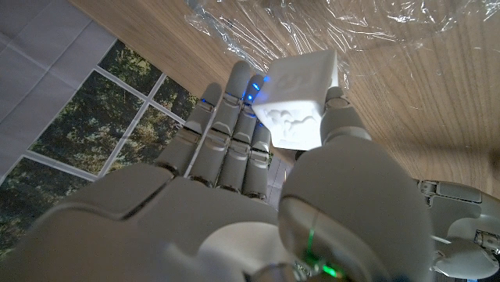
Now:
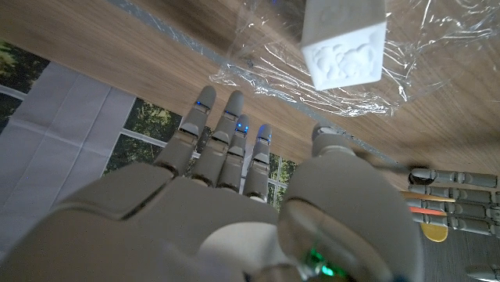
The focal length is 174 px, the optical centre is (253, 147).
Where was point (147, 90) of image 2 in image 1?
[130, 33]
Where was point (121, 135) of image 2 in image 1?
[94, 72]
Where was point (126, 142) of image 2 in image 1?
[98, 81]
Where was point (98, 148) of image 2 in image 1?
[67, 78]
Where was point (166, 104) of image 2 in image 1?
[148, 54]
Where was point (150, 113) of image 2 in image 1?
[129, 60]
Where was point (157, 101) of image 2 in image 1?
[138, 48]
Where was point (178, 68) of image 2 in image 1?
[163, 14]
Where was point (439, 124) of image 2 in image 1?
[377, 123]
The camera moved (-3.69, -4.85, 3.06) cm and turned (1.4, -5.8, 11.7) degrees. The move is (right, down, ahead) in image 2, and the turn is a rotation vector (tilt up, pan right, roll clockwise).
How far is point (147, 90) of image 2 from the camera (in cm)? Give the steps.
Match in image 1: (130, 33)
Lens distortion: small, but non-square pixels can throw off triangulation
Depth ≈ 37.0 cm
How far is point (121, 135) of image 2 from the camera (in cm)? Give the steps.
Match in image 1: (94, 72)
Lens distortion: small, but non-square pixels can throw off triangulation
Depth ≈ 39.2 cm
